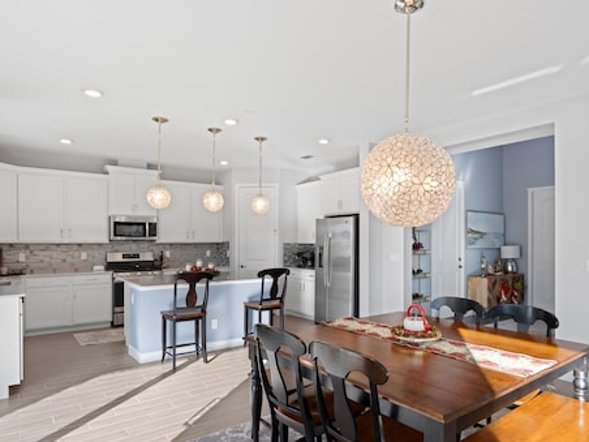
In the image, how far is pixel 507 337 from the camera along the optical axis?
98.9 inches

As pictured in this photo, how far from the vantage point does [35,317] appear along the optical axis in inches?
241

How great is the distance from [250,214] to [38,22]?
501 cm

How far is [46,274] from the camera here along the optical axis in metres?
6.43

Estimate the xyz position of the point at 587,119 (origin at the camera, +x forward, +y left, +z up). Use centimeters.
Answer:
(365, -267, 93)

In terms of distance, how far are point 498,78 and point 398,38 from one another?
1173 mm

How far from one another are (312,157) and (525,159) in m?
3.64

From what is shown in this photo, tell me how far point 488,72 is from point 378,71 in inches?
35.1

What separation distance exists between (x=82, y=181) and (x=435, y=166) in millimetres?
6080

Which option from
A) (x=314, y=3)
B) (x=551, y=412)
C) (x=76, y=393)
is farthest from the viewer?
(x=76, y=393)

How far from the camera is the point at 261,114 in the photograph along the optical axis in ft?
15.3

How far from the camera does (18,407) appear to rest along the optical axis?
11.8ft

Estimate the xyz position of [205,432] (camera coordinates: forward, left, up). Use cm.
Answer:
(302, 63, -151)

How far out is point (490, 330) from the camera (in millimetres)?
2712

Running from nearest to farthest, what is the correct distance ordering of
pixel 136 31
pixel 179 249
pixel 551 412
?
1. pixel 551 412
2. pixel 136 31
3. pixel 179 249

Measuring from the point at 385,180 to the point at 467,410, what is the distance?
127 cm

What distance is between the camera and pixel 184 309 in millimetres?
4728

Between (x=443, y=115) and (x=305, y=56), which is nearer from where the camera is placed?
(x=305, y=56)

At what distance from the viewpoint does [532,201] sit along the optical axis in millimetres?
6812

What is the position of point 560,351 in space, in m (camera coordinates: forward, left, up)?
(2.16, -1.45, -0.71)

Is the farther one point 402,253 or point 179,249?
point 179,249

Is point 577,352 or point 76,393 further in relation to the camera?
point 76,393

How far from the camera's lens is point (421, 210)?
2.32 m
